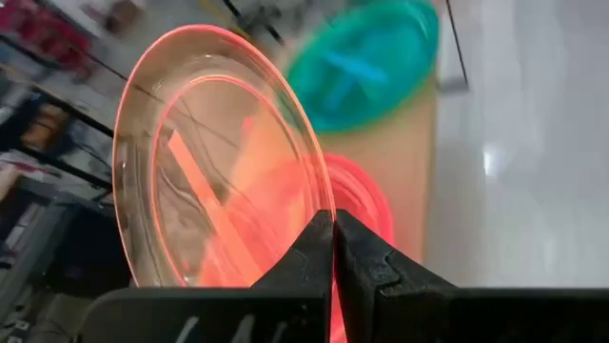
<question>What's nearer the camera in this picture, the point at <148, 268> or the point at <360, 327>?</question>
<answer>point at <360, 327></answer>
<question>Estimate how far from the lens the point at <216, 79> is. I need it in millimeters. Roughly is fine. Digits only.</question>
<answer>140</answer>
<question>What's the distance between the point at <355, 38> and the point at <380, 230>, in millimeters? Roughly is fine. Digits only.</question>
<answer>217</answer>
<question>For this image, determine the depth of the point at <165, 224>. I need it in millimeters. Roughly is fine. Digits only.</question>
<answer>156</answer>
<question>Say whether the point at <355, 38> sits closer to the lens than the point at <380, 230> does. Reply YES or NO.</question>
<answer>NO</answer>
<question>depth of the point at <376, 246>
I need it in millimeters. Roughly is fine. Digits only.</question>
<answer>76</answer>
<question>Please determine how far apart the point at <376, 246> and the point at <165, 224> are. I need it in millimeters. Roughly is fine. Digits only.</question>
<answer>120</answer>
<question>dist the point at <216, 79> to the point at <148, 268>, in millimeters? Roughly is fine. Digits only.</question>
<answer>103</answer>
